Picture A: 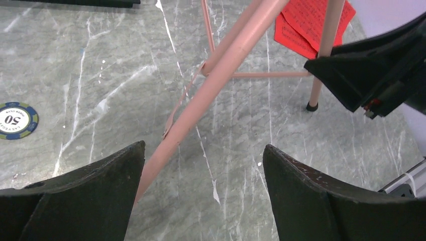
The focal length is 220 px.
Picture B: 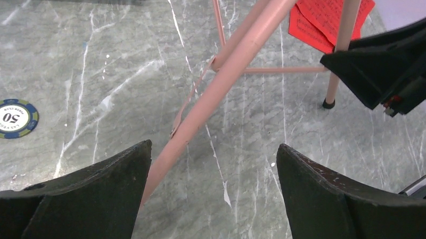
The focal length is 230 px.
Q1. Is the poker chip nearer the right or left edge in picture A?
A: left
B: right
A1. A

